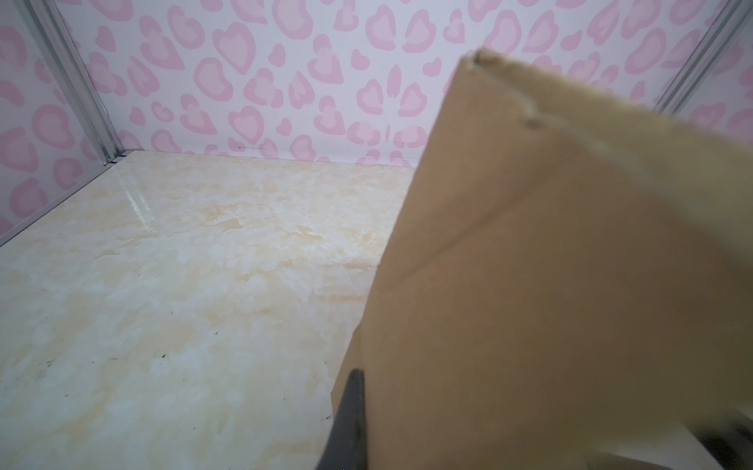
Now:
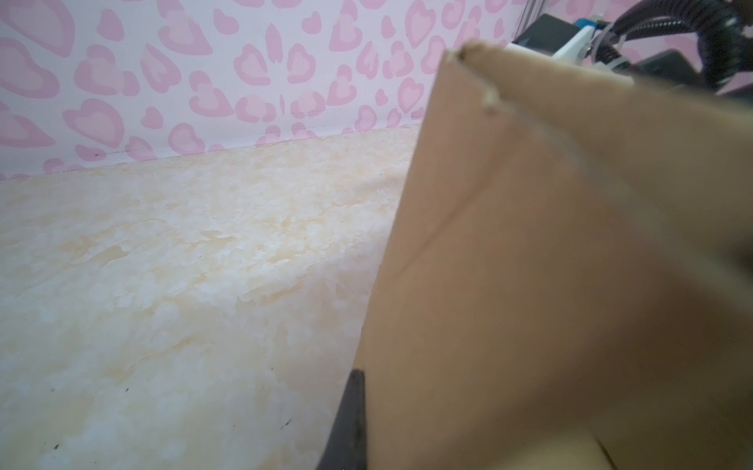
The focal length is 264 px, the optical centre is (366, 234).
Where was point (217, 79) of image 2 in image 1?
[340, 104]
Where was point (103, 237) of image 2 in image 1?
[229, 210]
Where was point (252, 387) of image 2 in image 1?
[306, 372]
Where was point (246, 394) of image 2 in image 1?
[299, 375]
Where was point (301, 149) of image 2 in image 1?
[394, 175]
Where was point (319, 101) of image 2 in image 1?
[421, 135]
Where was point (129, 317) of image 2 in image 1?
[231, 276]
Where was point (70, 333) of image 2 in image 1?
[192, 275]
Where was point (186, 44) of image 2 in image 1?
[325, 74]
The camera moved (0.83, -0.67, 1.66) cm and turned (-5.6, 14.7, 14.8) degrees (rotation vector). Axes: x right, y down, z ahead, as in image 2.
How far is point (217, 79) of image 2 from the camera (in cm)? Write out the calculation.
Same point in image 1: (340, 104)
Lens distortion: small, but non-square pixels can throw off triangulation
Depth ~ 47.1 cm
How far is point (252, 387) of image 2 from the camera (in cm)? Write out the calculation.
Same point in image 1: (306, 372)
Lens distortion: small, but non-square pixels can throw off triangulation
Depth ~ 23.7 cm
